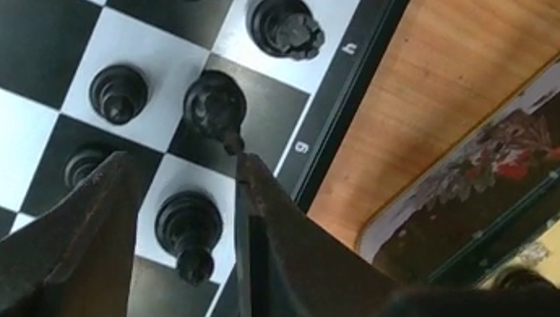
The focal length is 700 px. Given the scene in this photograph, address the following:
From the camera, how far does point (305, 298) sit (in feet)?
0.244

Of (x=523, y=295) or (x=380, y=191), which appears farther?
(x=380, y=191)

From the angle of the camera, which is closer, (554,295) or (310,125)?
(554,295)

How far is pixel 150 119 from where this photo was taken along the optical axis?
193 mm

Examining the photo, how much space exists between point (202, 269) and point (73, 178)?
0.042 meters

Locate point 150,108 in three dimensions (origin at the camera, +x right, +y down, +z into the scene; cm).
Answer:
(-3.6, -1.4, 19.2)

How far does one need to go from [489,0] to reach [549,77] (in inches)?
1.20

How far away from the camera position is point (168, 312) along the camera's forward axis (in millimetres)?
214

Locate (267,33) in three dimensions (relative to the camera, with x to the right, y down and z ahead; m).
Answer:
(-0.004, -0.033, 0.183)

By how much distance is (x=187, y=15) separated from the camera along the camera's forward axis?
0.611ft

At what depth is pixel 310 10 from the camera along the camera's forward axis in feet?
0.633

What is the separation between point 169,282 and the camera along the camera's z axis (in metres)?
0.210

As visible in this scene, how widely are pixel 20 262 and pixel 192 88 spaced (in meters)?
0.109

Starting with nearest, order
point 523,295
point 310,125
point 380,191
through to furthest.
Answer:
point 523,295 → point 310,125 → point 380,191

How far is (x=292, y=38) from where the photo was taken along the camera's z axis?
6.71 inches

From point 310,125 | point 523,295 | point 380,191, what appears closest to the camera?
point 523,295

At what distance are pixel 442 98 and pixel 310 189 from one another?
0.054 meters

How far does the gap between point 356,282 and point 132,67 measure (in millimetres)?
121

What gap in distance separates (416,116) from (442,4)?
1.43 inches

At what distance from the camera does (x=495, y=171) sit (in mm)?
211

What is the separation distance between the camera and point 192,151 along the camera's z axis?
199mm

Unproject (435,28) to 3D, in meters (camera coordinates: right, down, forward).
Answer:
(0.048, -0.041, 0.220)
